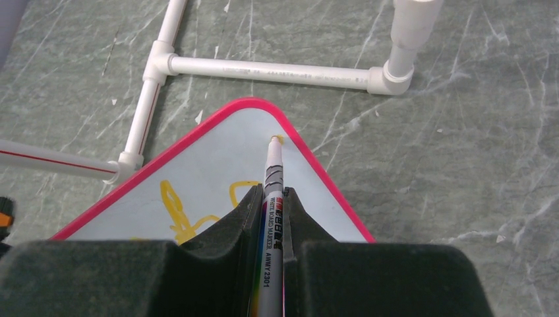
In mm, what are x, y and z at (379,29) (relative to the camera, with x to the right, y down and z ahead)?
(132, -177, 395)

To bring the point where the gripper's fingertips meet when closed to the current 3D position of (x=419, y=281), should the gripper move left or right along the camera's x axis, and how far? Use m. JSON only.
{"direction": "right", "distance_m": 0.021}

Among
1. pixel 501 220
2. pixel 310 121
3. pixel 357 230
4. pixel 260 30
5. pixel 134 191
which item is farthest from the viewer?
pixel 260 30

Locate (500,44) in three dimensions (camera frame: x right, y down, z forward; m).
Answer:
(0.266, -0.139, 0.349)

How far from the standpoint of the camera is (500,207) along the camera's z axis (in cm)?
31.2

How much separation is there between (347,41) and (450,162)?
21.3cm

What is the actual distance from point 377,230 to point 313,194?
177mm

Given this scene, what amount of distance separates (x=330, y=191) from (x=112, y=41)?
0.54 meters

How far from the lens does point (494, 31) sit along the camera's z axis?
0.35m

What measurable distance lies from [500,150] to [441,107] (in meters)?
0.08

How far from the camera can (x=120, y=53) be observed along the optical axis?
516 millimetres

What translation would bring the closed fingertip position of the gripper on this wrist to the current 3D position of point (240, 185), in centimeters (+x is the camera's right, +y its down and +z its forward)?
(-2.3, 0.0, 4.2)

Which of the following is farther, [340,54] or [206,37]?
[206,37]

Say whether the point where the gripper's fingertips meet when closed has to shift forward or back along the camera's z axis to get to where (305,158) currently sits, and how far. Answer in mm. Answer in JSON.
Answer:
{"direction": "forward", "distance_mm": 38}

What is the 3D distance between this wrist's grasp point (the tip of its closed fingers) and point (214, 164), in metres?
0.05

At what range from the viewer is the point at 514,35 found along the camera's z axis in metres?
0.35

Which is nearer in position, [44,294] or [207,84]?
[44,294]

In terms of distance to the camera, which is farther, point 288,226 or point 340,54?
point 340,54

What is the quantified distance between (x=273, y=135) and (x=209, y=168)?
0.152 ft

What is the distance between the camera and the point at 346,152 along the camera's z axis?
0.37 meters

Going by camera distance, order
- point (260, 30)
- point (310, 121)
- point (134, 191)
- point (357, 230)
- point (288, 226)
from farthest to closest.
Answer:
1. point (260, 30)
2. point (310, 121)
3. point (357, 230)
4. point (134, 191)
5. point (288, 226)

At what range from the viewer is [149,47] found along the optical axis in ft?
1.64

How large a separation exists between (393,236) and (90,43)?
62.5 centimetres

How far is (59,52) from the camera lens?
0.56 m

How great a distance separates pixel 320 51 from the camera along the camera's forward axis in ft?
1.35

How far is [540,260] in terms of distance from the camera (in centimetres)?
29.3

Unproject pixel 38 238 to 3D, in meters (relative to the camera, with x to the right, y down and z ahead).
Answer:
(-0.411, 0.135, 0.472)
